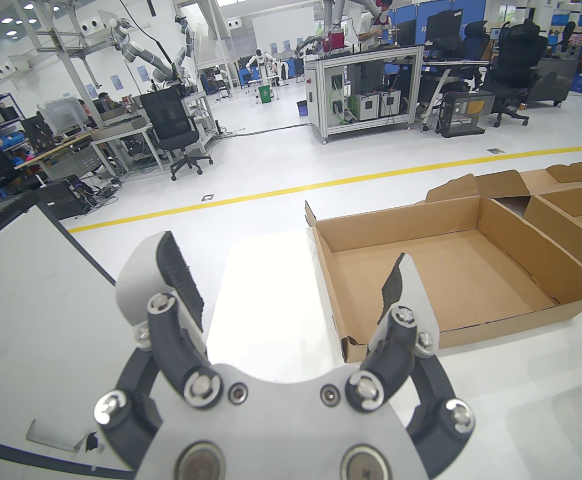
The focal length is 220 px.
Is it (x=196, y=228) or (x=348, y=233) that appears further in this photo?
(x=196, y=228)

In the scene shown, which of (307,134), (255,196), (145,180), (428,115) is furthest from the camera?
(307,134)

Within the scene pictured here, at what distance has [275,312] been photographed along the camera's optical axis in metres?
0.348

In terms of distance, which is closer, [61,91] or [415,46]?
[415,46]

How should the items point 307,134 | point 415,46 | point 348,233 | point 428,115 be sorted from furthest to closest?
1. point 307,134
2. point 428,115
3. point 415,46
4. point 348,233

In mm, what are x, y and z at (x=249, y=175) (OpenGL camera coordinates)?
(-397, 793, -2528)

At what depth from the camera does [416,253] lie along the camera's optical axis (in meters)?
0.384

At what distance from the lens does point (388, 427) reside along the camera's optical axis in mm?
52

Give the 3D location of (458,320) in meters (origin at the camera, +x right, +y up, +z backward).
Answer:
(0.235, -0.104, -0.281)

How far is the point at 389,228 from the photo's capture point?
1.335ft

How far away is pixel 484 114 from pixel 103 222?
4.479m

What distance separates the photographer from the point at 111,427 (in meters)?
0.056

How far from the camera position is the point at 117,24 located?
8.533ft

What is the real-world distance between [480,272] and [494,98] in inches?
130.01

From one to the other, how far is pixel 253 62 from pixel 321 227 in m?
7.813

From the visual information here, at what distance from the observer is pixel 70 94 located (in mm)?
3448

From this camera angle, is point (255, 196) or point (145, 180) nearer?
point (255, 196)

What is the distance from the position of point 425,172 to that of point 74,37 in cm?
535.7

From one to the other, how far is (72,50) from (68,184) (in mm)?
2362

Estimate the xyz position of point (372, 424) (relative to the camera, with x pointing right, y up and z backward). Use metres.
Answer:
(0.022, -0.046, -0.052)

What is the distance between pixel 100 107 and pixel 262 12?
456.3cm

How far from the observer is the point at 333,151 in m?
2.633

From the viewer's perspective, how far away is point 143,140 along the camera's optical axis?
331.5cm
